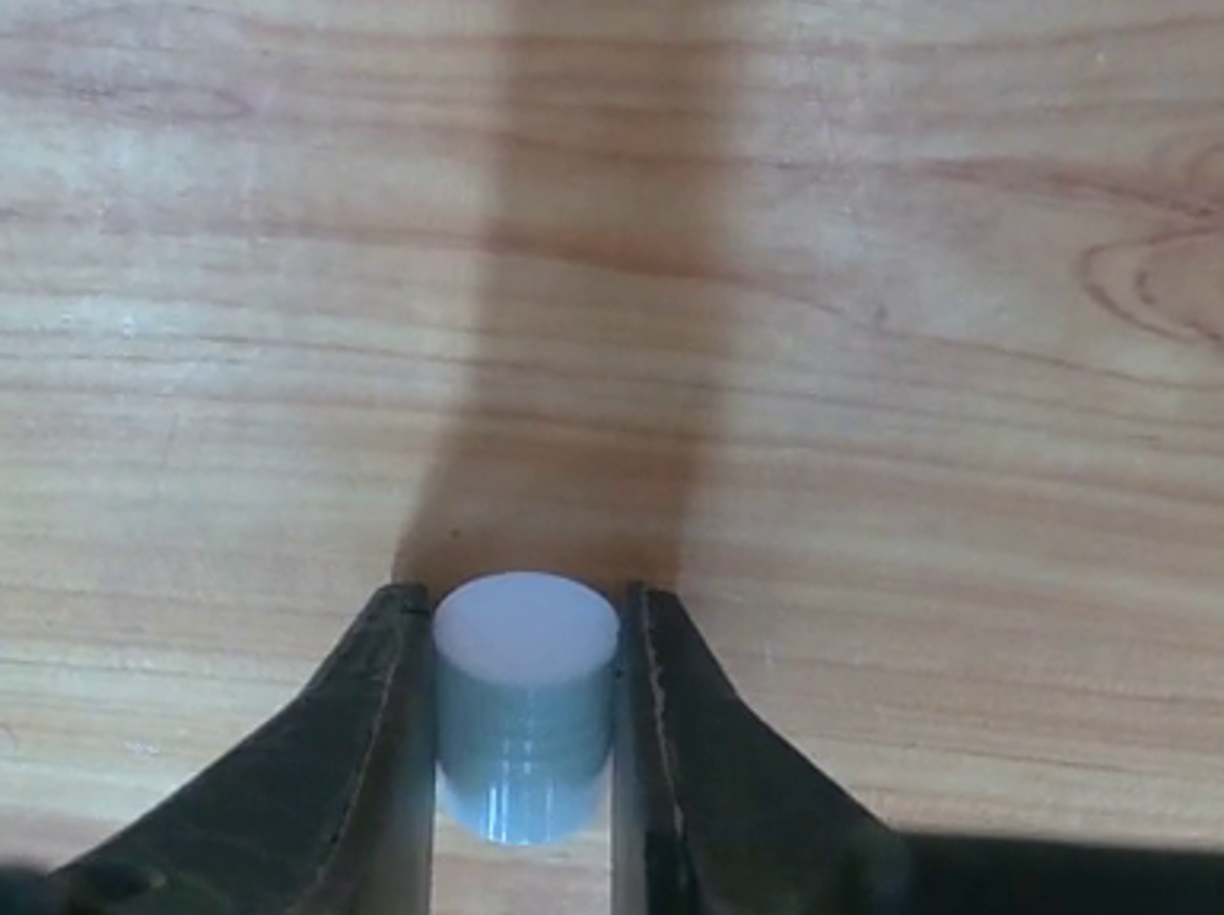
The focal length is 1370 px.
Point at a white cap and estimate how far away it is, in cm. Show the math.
Pixel: (526, 630)
Edge pixels: (526, 573), (526, 843)
Apparent span = 843 − 573 = 270 px
Real span ≈ 2.8 cm
Distance from the camera = focal length × real span ÷ apparent span = 1370 × 2.8 ÷ 270 = 14.2 cm
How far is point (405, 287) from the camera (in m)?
0.132
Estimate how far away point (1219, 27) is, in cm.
11.7
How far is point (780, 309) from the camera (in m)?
0.132
